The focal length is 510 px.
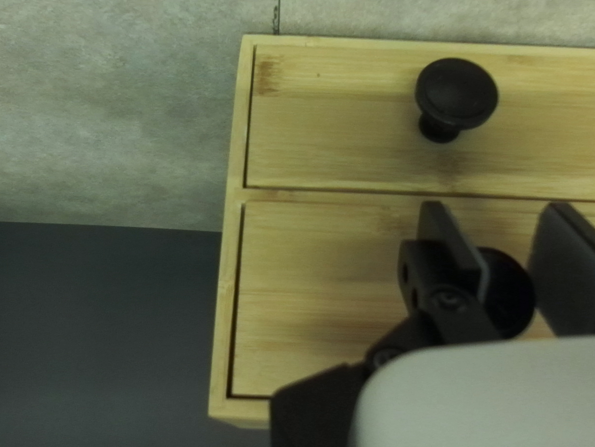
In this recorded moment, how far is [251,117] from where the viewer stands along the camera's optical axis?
0.670ft

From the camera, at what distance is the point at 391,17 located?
0.733ft

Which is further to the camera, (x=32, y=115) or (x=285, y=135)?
(x=32, y=115)

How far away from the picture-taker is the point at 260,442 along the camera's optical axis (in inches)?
17.24

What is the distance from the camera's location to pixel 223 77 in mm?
265

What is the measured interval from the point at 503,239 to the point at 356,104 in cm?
7.8

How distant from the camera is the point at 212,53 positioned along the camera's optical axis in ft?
0.81

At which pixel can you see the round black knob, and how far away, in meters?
(508, 293), 0.154 meters

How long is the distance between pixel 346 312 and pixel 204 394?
0.32 metres

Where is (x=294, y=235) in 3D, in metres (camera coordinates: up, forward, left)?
(-0.004, 0.183, 0.001)

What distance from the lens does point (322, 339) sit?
16.7 cm

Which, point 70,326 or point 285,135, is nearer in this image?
point 285,135

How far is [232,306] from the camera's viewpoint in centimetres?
16.8

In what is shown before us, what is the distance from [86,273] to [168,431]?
0.526 feet

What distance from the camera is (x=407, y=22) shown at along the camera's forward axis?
22.6 centimetres

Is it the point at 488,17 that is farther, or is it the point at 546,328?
the point at 488,17

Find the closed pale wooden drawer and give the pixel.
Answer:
(311, 295)

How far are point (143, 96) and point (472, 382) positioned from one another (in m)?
0.25

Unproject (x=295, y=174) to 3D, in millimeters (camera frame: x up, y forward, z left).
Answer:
(19, 195, 1)
